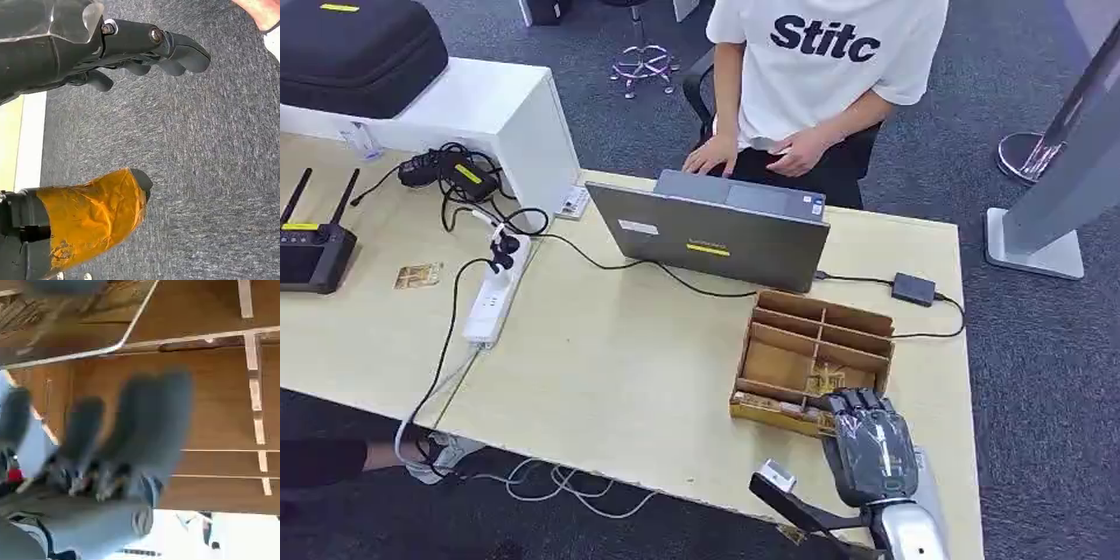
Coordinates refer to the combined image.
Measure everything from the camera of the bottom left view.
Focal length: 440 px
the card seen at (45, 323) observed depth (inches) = 4.8
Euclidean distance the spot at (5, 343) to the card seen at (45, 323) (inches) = 0.5
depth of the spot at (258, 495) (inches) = 10.0
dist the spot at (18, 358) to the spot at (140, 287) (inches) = 1.6
